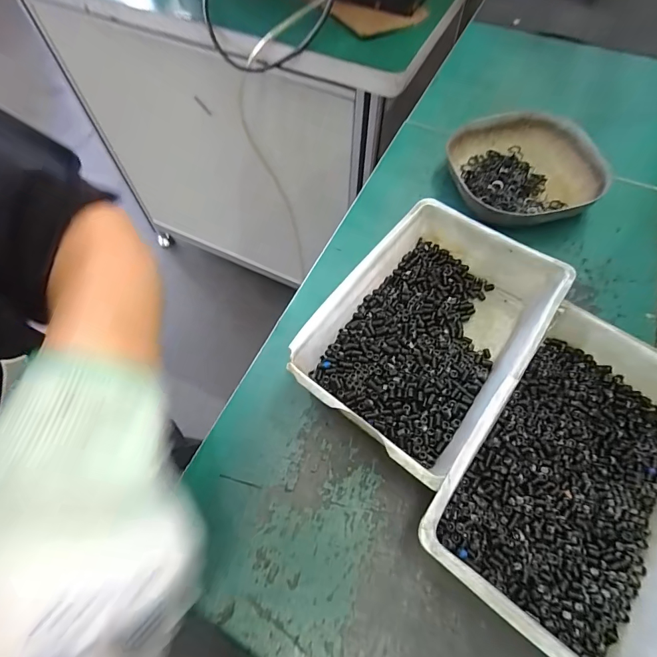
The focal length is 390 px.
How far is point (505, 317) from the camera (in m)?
0.285
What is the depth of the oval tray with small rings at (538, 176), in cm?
41.1
